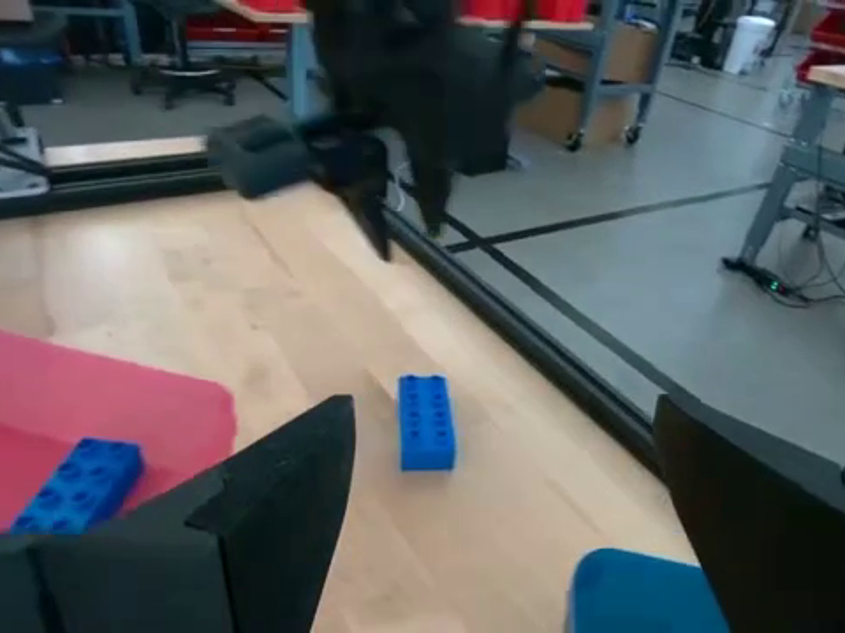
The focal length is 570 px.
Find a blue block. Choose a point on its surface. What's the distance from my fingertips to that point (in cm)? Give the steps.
Where the fingertips would meet: at (505, 417), depth ~ 10.9 cm
Blue block: at (421, 401), depth ~ 35.8 cm
Forward = object depth - fingertip depth = 35.8 - 10.9 = 24.9 cm
Right of the fingertips ~ -2.8 cm
Down from the fingertips ~ 3.2 cm
Total distance = sqrt(forward**2 + right**2 + down**2) = sqrt(24.9**2 + (-2.8)**2 + 3.2**2) = 25.3 cm
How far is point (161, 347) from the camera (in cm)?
40.2
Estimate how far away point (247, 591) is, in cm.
6.4
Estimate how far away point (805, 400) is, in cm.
180.9
